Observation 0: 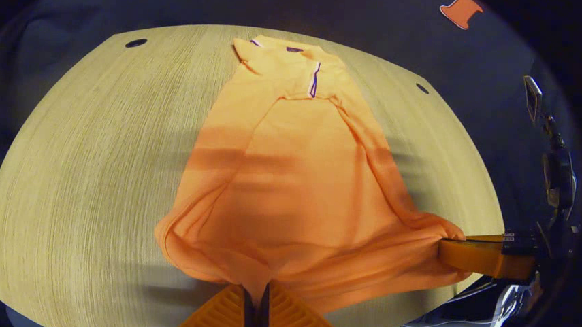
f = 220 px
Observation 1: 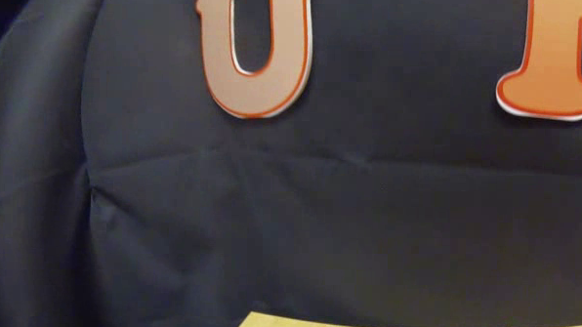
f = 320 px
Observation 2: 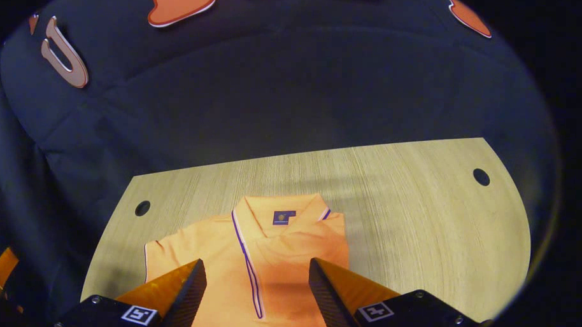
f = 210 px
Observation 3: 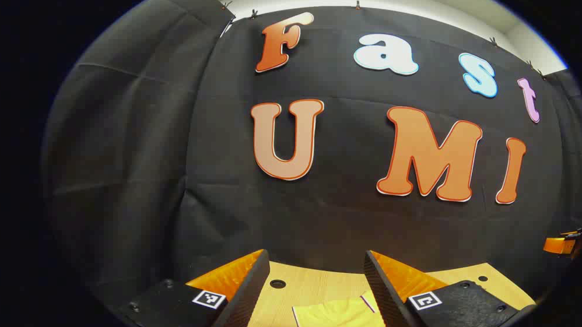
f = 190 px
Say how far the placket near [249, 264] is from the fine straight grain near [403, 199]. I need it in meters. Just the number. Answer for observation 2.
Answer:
0.29
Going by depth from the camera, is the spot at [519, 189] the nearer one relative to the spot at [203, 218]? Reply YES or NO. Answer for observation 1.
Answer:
YES
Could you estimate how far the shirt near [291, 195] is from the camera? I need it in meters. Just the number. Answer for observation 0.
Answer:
0.22
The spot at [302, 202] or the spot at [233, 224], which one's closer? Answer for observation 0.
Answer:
spot at [233, 224]
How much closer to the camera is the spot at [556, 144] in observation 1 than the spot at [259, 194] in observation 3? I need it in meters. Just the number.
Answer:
0.45
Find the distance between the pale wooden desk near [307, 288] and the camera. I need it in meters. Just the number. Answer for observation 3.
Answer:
0.47
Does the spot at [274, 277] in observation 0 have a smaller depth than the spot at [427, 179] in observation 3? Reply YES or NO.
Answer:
YES
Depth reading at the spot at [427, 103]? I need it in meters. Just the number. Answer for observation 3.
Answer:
0.44
